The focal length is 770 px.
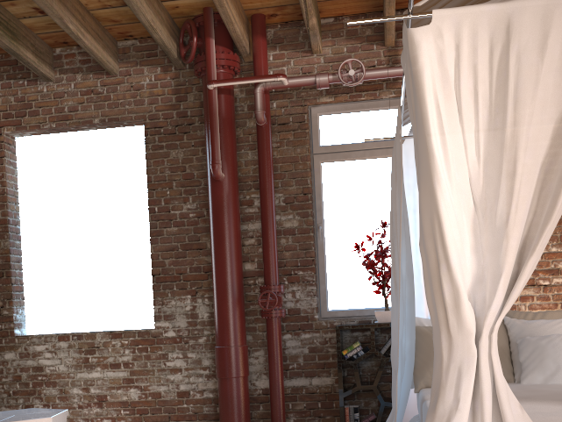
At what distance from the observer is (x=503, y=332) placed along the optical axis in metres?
4.78

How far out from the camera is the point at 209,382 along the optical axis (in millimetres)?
6458

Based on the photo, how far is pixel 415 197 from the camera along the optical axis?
5155 mm

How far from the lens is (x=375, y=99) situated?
6.62m

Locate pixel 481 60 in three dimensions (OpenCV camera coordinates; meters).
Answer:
(0.73, -0.54, 2.94)

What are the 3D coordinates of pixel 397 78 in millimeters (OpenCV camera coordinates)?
(941, -1064, 6527)

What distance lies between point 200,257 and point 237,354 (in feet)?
3.07

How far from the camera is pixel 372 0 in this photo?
20.9ft

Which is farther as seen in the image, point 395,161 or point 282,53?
point 282,53

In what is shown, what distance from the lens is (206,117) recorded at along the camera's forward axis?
253 inches

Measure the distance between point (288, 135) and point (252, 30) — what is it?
882 mm

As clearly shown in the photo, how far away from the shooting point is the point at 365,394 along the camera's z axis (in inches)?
247

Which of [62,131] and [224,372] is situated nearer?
[224,372]

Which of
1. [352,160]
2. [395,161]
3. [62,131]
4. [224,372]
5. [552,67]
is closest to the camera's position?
[552,67]

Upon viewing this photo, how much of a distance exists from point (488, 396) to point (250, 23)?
180 inches

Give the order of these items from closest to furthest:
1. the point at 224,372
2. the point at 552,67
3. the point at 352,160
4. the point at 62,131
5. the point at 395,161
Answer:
1. the point at 552,67
2. the point at 395,161
3. the point at 224,372
4. the point at 352,160
5. the point at 62,131

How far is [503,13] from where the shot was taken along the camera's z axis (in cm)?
292

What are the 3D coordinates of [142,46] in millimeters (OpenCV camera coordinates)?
(-1198, -1397, 6855)

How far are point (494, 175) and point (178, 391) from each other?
4276 millimetres

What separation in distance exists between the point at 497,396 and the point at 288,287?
12.3 feet

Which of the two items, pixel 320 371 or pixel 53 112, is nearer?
pixel 320 371

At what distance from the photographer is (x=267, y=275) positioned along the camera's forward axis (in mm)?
6247

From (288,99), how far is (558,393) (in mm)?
3532
